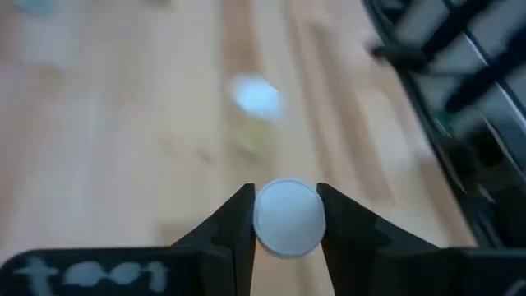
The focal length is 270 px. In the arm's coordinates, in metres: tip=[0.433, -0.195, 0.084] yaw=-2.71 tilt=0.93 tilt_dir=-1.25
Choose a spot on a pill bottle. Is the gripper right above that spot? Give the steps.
Pill bottle: at (287, 218)
Going straight down, the gripper lands at: (289, 197)
Gap right in the image ≈ -0.005 m
Gap up in the image ≈ -0.014 m
Image right, in the arm's axes = (cos(yaw), sin(yaw)) = (cos(-2.71), sin(-2.71)) = (-0.908, -0.418)
Image up, in the arm's axes = (-sin(yaw), cos(yaw)) = (0.418, -0.908)
Move = gap right × image right + gap up × image up = -0.005 × (-0.908, -0.418) + (-0.014) × (0.418, -0.908) = (-0.001, 0.015) m
Target = tip + move = (0.433, -0.195) + (-0.001, 0.015) = (0.432, -0.180) m
Length of the move = √((-0.001)² + 0.015²) = 0.015 m
Lined up (within 0.02 m)? 0.015 < 0.02, so yes
